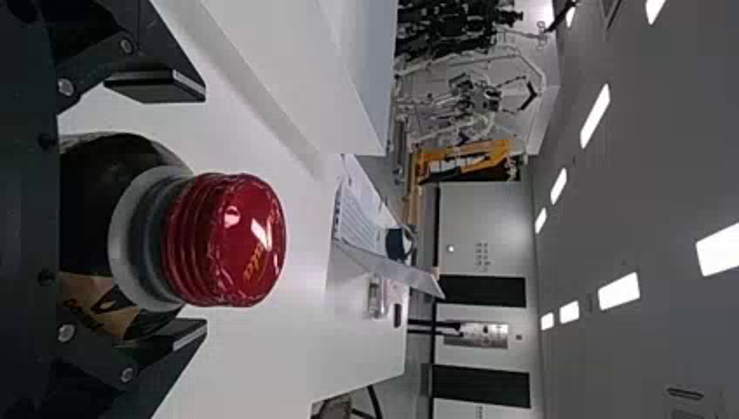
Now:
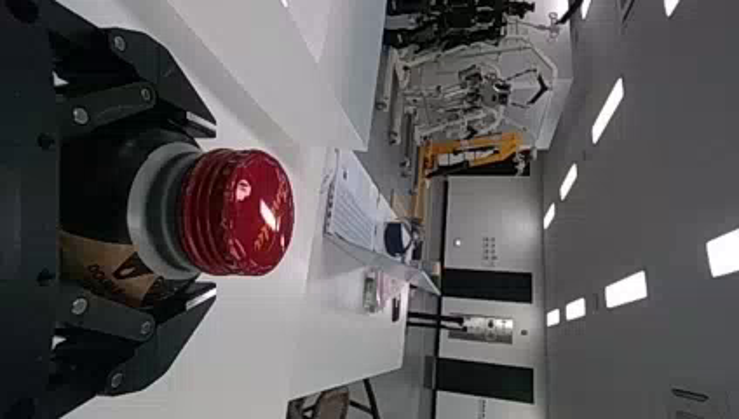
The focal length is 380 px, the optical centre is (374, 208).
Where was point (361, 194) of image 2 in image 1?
[365, 200]
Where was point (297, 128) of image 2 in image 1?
[318, 134]
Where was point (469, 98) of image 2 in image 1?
[461, 105]
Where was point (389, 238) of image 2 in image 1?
[390, 244]
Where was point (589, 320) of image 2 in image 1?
[584, 323]
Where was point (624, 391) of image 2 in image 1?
[621, 393]
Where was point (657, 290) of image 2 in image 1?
[649, 291]
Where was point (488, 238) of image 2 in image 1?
[481, 243]
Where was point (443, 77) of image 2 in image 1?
[434, 85]
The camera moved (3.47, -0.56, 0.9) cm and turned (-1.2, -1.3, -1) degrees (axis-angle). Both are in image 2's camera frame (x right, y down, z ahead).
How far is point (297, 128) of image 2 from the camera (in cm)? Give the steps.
In image 1: (318, 134)
Lens distortion: small
With the camera's turn undone = (318, 134) rotated by (1.2, 1.3, 1) degrees = (328, 125)
Disparity in x = 328 - 297 = 31 px
Pixels from centre = 328 - 374 = -46 px
Depth = (focal length × move right - pixels from centre × move ahead) / disparity = (380 × 3.47 - (-46) × 0.9) / 31 = (1318.6 - (-41.4)) / 31 = 1360 / 31 = 43.9 cm
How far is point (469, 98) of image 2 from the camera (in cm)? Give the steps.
In image 1: (461, 105)
Lens distortion: small
With the camera's turn undone = (461, 105) rotated by (1.2, 1.3, 1) degrees = (473, 97)
Disparity in x = 473 - 469 = 4 px, too small to triangulate
Depth ≈ 410.6 cm
